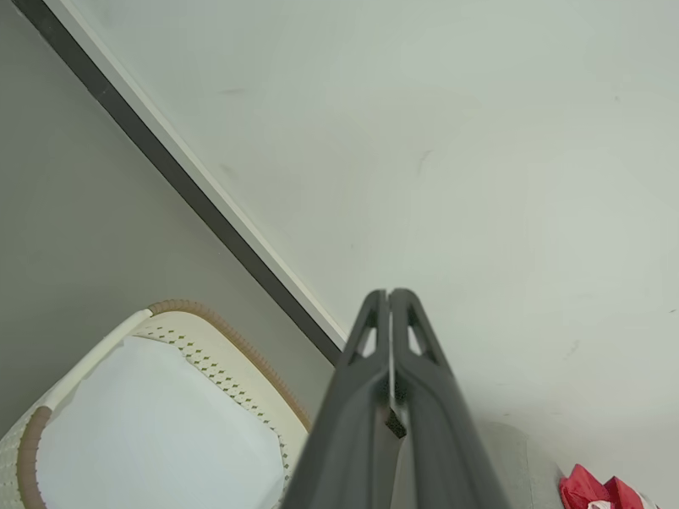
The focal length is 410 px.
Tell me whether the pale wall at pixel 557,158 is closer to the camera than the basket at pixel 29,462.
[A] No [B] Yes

A

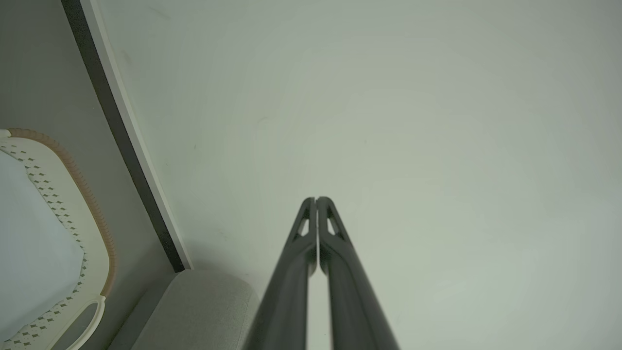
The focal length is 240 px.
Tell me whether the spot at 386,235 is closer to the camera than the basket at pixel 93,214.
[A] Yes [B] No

B

